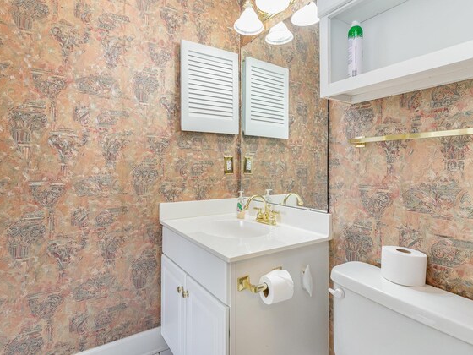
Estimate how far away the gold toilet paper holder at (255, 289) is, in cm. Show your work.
Edge pixels: (237, 281), (282, 269)
Real size ≈ 17.0 cm
Apparent size = sqrt((282 - 237)^2 + (281 - 269)^2) = 47 px
Focal length ≈ 270 px
Distance = focal length * real size / apparent size = 270 * 17.0 / 47 = 97.7 cm
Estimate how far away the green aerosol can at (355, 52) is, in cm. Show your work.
Edge pixels: (355, 20), (355, 76)
Real size ≈ 20.8 cm
Apparent size = 76 - 20 = 56 px
Distance = focal length * real size / apparent size = 270 * 20.8 / 56 = 100.3 cm
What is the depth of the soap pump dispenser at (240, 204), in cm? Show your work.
Edge pixels: (240, 190), (241, 219)
Real size ≈ 18.3 cm
Apparent size = sqrt((241 - 240)^2 + (219 - 190)^2) = 29 px
Distance = focal length * real size / apparent size = 270 * 18.3 / 29 = 170.4 cm
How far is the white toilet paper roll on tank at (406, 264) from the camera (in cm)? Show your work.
Edge pixels: (380, 266), (426, 266)
Real size ≈ 15.4 cm
Apparent size = 426 - 380 = 46 px
Distance = focal length * real size / apparent size = 270 * 15.4 / 46 = 90.4 cm
